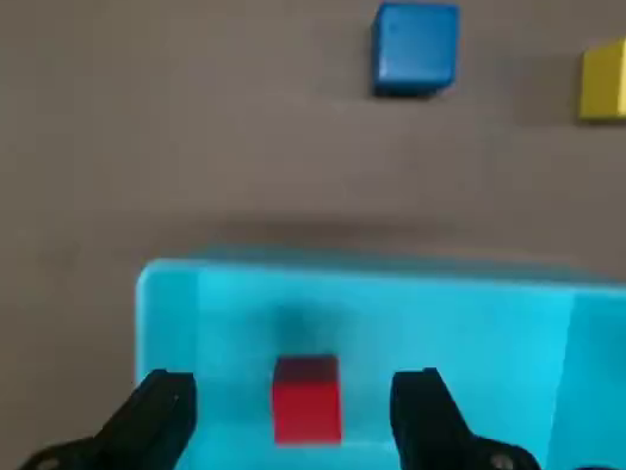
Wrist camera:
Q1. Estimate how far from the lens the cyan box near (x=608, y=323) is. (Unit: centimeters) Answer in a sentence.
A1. The cyan box near (x=608, y=323) appears at a camera distance of 32.3 centimeters.

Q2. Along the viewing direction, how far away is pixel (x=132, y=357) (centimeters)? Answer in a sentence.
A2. The estimated depth of pixel (x=132, y=357) from the camera is 37.2 centimeters.

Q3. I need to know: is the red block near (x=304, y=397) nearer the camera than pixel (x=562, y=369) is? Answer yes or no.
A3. Yes

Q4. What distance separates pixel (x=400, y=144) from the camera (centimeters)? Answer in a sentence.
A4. The camera is separated from pixel (x=400, y=144) by 34.4 centimeters.

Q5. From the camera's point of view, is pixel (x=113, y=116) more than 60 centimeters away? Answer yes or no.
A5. No

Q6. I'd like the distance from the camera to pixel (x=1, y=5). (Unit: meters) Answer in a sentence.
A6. Along the camera's viewing axis, pixel (x=1, y=5) is 0.328 meters out.

